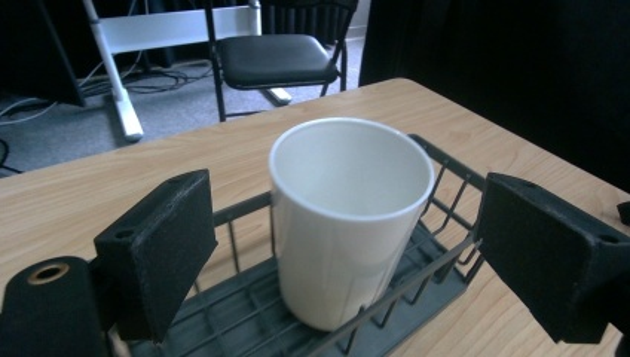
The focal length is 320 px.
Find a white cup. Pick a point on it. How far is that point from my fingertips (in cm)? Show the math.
Where the fingertips would meet: pixel (342, 200), depth: about 11.4 cm
White cup: pixel (352, 174), depth: about 18.6 cm
Ahead = object depth - fingertip depth = 18.6 - 11.4 = 7.2 cm
Right of the fingertips: about 1.2 cm
Down from the fingertips: about -1.0 cm
Total distance = sqrt(ahead^2 + right^2 + down^2) = sqrt(7.2^2 + 1.2^2 + (-1.0)^2) = 7.4 cm
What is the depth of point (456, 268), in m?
0.26
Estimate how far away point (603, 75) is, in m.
0.93
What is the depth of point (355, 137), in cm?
17.4
